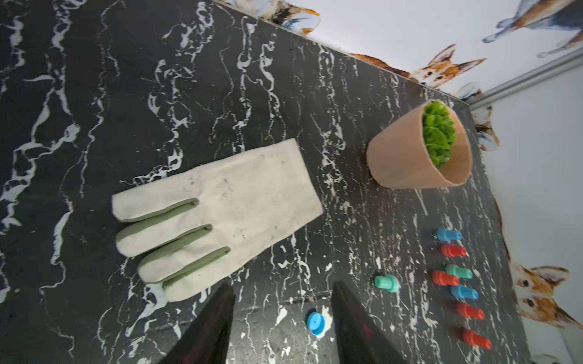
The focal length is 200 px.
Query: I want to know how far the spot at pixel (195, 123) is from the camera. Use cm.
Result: About 28.5cm.
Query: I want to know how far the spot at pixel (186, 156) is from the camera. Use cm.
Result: It's roughly 27.1cm from the lens.
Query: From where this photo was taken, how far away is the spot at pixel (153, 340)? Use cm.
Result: About 22.0cm from the camera.
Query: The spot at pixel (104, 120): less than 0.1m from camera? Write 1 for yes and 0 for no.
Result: 0
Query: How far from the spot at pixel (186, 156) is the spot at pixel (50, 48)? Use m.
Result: My estimate is 0.182m.
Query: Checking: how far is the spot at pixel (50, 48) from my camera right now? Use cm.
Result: 23.2cm from the camera.
